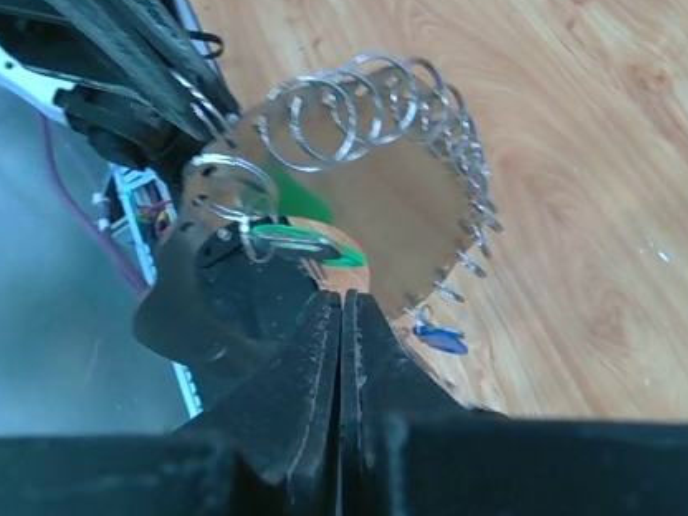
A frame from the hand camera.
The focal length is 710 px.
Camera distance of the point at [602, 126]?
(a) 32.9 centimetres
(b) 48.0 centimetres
(b)
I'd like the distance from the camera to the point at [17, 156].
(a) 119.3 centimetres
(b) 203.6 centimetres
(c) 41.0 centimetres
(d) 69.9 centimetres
(d)
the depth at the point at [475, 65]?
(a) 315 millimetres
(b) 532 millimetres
(b)
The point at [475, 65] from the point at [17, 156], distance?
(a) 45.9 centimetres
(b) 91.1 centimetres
(a)
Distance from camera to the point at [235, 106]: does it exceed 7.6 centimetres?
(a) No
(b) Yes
(b)
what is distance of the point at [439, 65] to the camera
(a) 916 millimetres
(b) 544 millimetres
(b)
